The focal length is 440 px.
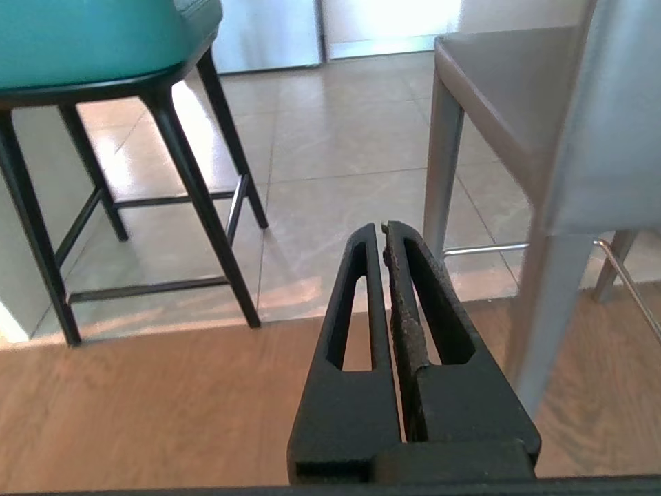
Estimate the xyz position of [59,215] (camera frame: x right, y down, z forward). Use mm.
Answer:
(-699, -83, 1168)

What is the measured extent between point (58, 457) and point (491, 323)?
0.880 meters

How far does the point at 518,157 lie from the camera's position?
370 mm

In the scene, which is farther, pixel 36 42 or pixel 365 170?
pixel 365 170

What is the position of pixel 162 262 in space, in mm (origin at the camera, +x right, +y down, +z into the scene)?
(-447, 37, 1202)

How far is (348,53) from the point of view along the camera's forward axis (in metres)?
2.419

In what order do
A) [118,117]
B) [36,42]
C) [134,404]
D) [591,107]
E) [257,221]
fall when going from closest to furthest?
[591,107], [36,42], [134,404], [257,221], [118,117]

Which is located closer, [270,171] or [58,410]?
[58,410]

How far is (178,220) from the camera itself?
134.6 centimetres

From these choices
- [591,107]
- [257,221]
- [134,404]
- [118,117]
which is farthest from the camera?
[118,117]

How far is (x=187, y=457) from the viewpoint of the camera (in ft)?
2.577

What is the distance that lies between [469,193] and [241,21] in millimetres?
1540

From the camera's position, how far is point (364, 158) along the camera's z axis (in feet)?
5.128

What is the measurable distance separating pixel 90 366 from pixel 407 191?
0.959 m

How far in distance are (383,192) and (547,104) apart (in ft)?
3.200

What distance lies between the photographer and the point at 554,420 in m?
0.771

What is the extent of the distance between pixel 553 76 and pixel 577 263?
233mm

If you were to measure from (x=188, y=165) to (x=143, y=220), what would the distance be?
2.183ft

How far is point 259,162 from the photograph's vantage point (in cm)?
160.9

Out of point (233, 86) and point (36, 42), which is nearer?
point (36, 42)

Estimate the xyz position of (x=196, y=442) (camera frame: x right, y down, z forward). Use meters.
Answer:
(-0.240, 0.351, 0.804)

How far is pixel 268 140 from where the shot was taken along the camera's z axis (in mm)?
1743

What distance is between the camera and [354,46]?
7.852ft
